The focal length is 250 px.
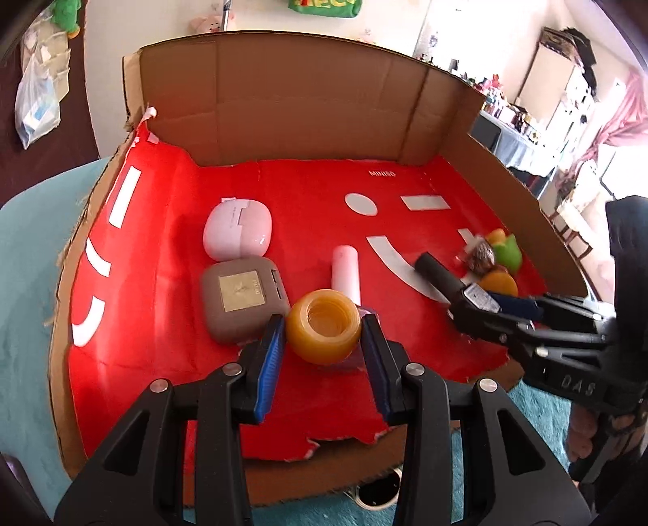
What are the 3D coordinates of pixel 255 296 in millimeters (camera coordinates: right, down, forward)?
(-36, 20, 131)

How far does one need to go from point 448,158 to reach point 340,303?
281 mm

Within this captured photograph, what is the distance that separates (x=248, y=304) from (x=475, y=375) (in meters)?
0.153

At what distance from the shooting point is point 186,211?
17.4 centimetres

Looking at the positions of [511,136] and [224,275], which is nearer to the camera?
[224,275]

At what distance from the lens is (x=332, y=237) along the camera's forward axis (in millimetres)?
193

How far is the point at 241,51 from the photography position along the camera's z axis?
146mm

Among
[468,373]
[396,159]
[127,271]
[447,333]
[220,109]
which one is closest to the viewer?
[127,271]

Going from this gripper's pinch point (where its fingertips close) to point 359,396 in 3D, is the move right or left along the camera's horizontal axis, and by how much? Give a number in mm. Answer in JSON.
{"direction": "right", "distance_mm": 21}

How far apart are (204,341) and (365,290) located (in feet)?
0.355

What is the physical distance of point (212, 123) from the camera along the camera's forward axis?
0.192 m

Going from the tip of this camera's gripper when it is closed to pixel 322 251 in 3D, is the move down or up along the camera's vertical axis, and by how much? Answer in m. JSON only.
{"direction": "up", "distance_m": 0.040}

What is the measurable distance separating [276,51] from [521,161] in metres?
1.588

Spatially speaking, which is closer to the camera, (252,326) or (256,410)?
(256,410)

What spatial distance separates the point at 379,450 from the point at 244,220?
0.494 ft

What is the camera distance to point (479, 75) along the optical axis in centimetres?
115.2

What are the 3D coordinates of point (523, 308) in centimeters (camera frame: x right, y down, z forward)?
(14.7, 3.7, 13.6)

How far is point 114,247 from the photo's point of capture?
0.364 feet

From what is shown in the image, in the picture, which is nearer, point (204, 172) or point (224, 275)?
point (224, 275)

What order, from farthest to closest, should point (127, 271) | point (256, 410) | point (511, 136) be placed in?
point (511, 136) → point (127, 271) → point (256, 410)

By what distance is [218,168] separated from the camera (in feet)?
0.742

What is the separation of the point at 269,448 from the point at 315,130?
0.862 ft

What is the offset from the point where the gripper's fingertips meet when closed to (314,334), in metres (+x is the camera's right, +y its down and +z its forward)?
(-0.003, -0.002, -0.025)

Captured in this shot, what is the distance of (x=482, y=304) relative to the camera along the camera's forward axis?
0.144 metres

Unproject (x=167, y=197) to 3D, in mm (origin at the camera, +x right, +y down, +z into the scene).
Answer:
(-118, -46, 160)

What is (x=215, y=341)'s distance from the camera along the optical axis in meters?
0.126

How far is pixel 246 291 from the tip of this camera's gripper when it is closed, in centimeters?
4.4
